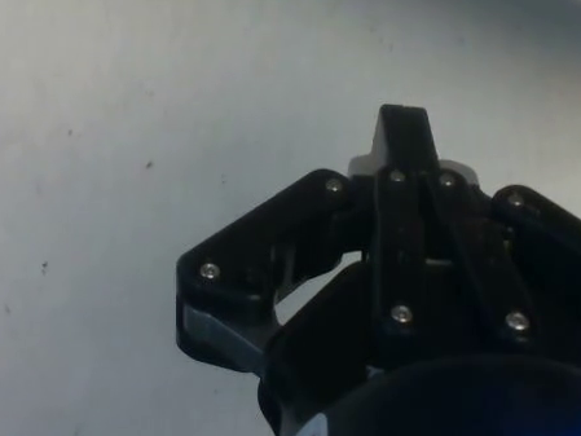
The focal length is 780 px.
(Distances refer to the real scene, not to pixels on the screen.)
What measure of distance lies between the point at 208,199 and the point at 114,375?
118mm

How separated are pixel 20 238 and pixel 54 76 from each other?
86 mm

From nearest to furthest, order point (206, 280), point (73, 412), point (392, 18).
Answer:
point (206, 280) → point (392, 18) → point (73, 412)

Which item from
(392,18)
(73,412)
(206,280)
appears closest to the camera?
(206,280)

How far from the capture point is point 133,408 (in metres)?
0.446

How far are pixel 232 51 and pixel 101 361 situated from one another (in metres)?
0.185

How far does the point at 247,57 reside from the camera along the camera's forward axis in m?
0.379

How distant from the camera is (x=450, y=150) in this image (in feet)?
1.306

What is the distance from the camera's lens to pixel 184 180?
1.309ft

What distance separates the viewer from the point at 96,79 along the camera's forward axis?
38.0 cm

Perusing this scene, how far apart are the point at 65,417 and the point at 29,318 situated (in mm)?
65

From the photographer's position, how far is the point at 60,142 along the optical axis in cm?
39.0

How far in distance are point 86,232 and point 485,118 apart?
0.210m

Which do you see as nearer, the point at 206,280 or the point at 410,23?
the point at 206,280

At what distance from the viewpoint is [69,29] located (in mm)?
371

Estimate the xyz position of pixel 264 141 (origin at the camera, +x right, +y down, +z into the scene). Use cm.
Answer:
(-1.3, -3.8, 39.3)

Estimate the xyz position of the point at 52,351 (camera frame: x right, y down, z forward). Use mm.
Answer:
(-130, 73, 430)

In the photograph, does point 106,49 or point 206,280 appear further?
point 106,49

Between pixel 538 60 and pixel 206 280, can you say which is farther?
pixel 538 60

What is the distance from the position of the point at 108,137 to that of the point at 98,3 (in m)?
0.063

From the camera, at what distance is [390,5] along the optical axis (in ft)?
1.222

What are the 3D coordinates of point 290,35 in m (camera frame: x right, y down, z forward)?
(0.000, -0.086, 0.376)

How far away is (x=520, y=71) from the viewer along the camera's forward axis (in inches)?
15.18
